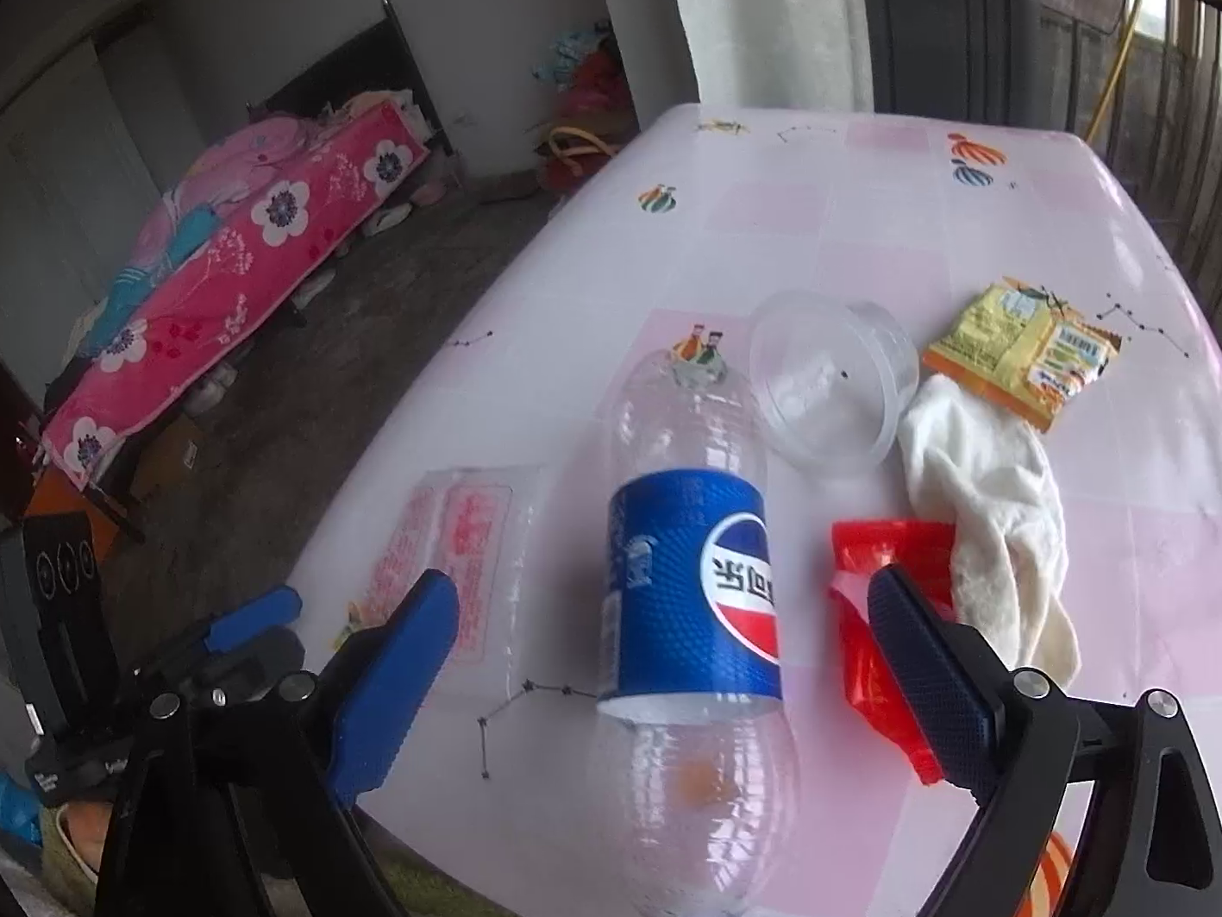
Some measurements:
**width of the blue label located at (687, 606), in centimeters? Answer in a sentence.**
The blue label located at (687, 606) is approximately 5.3 centimeters in width.

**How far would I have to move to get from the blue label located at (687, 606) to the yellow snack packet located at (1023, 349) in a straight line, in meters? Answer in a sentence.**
distance from the blue label located at (687, 606) to the yellow snack packet located at (1023, 349) is roughly 0.218 meters

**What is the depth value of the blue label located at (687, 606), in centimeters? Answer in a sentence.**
The camera is separated from the blue label located at (687, 606) by 15.3 centimeters.

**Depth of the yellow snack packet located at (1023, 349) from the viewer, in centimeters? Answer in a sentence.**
The camera is separated from the yellow snack packet located at (1023, 349) by 23.0 centimeters.

